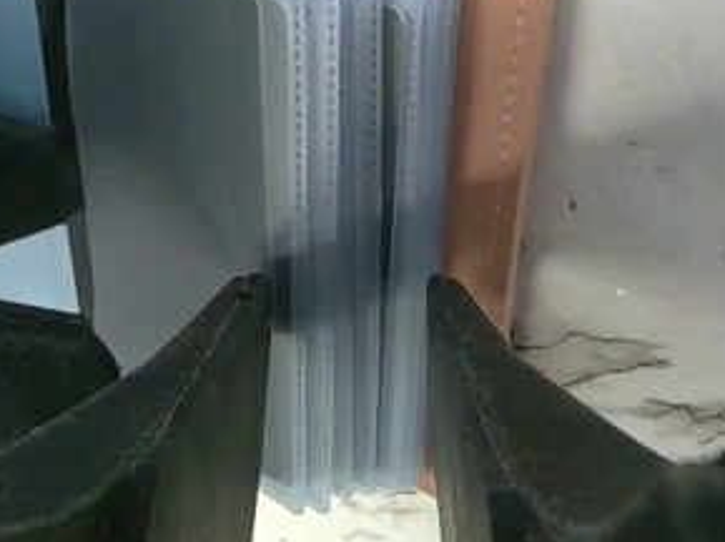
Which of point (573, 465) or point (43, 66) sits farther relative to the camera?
point (43, 66)

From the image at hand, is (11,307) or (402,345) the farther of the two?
(402,345)

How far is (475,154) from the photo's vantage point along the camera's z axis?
0.485 feet

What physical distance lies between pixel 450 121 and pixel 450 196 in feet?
0.04

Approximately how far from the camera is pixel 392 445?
0.551 ft

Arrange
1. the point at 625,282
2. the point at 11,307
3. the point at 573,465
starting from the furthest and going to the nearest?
the point at 625,282 → the point at 11,307 → the point at 573,465

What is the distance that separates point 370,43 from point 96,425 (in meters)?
0.07

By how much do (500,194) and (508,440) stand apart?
69 mm

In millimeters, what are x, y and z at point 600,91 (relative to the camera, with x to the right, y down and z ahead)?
(35, -26, 142)

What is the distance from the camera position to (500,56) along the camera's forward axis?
0.460ft

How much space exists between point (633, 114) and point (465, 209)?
29mm

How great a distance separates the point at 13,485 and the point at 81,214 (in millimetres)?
112

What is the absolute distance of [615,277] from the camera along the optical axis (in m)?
0.15

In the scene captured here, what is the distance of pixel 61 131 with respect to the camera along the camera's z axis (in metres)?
0.17

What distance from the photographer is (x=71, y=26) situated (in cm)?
16.1

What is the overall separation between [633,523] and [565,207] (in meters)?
0.12

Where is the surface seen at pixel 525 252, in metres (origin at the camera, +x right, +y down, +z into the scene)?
(0.027, -0.003, 0.160)

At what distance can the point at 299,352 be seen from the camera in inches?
6.17

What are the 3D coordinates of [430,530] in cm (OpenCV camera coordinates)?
(1.4, 5.1, 20.2)

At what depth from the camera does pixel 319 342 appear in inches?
6.11

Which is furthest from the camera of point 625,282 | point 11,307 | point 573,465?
point 625,282

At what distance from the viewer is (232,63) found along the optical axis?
141 mm

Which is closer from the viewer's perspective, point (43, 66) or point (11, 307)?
point (11, 307)
